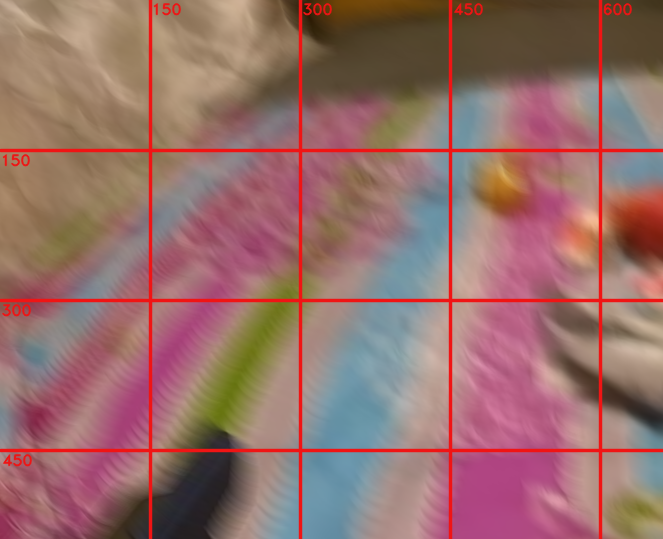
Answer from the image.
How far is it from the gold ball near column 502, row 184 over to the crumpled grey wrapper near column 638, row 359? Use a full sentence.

The Euclidean distance from the gold ball near column 502, row 184 to the crumpled grey wrapper near column 638, row 359 measures 0.313 meters.

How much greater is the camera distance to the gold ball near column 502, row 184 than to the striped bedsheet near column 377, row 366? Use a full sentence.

The additional distance from the camera to the gold ball near column 502, row 184, beyond the striped bedsheet near column 377, row 366, is 0.149 meters.

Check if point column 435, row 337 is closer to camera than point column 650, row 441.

no

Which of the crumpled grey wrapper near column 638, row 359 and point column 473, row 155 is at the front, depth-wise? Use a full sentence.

Between the crumpled grey wrapper near column 638, row 359 and point column 473, row 155, the one that comes first in depth is the crumpled grey wrapper near column 638, row 359.

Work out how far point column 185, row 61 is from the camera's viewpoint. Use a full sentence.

Seen from the camera, point column 185, row 61 lies at a depth of 1.545 meters.

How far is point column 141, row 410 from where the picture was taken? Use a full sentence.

From the viewpoint of this photo, point column 141, row 410 is 0.450 meters away.

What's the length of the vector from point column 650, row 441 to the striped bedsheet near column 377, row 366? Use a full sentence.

The real-world distance between point column 650, row 441 and the striped bedsheet near column 377, row 366 is approximately 0.205 meters.

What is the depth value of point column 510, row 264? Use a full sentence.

Point column 510, row 264 lies at roughly 0.480 meters from the camera.

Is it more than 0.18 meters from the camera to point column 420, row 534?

yes

